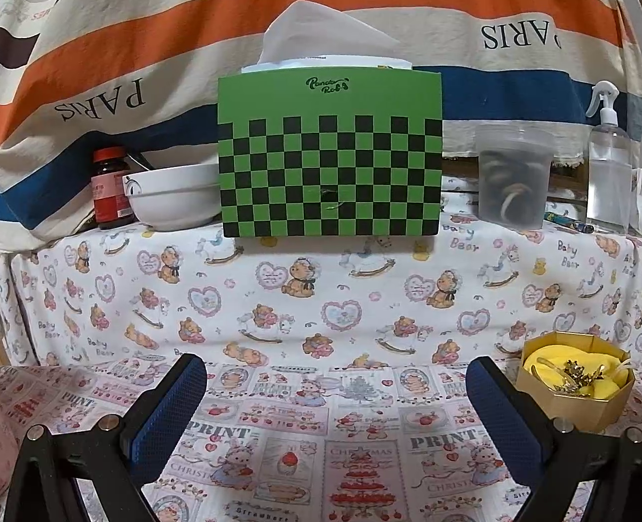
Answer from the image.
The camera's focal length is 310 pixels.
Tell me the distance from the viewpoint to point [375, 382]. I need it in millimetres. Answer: 269mm
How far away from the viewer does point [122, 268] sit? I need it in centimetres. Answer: 27.7cm
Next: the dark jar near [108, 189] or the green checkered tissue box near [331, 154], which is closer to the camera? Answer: the green checkered tissue box
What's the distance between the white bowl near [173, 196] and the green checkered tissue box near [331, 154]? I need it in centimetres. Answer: 14.3cm
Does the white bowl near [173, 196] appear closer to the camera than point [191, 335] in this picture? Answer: yes
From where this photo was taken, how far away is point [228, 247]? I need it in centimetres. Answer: 26.6cm
